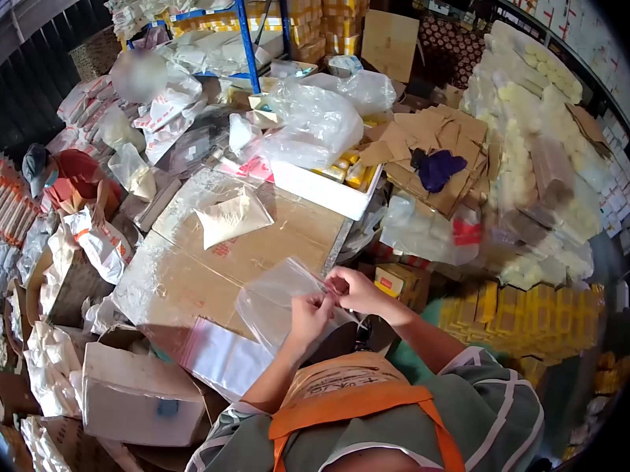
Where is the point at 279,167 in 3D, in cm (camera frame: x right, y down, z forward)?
(-15.1, -29.4, 100.0)

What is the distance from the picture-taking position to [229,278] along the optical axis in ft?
3.06

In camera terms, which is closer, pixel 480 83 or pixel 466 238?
pixel 466 238

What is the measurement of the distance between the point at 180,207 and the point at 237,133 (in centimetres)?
48.3

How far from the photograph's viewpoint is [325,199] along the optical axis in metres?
1.05

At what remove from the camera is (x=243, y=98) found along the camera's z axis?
1373 millimetres

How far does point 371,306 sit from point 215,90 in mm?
1883

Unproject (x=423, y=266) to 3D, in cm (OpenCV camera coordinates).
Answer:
(67.6, 19.5, 139.9)

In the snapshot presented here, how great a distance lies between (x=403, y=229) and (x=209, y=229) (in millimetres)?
877

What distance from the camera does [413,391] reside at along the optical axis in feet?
0.80

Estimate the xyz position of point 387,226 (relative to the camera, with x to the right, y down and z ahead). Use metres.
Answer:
(0.346, -0.043, 1.122)

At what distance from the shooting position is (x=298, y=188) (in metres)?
1.08

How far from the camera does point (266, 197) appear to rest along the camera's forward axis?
3.706 ft

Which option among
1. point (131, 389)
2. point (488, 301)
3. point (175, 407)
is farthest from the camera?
point (488, 301)

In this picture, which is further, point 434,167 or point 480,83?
point 480,83

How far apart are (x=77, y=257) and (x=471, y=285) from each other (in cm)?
265.0

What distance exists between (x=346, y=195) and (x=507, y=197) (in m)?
0.76

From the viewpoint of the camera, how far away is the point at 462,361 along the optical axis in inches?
13.45

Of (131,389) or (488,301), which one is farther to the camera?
(488,301)

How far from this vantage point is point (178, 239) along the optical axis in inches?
40.65

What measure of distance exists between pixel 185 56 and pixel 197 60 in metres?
0.19

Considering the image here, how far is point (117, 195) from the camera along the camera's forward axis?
1.09m

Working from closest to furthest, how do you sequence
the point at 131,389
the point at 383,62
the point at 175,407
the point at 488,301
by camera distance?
the point at 131,389
the point at 175,407
the point at 488,301
the point at 383,62
